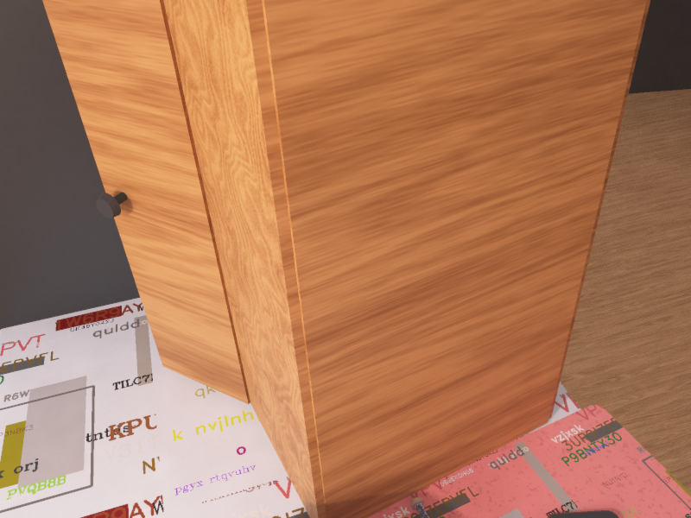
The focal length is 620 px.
nearer of the point at (95, 228) and the point at (572, 381) - The point at (95, 228).
the point at (161, 327) observed depth - 0.793 m.
less depth (the point at (520, 39) vs the point at (230, 288)) - The point at (520, 39).
range the point at (161, 327) to the point at (522, 378) - 0.445 m.
the point at (471, 9) camera range - 0.387 m.
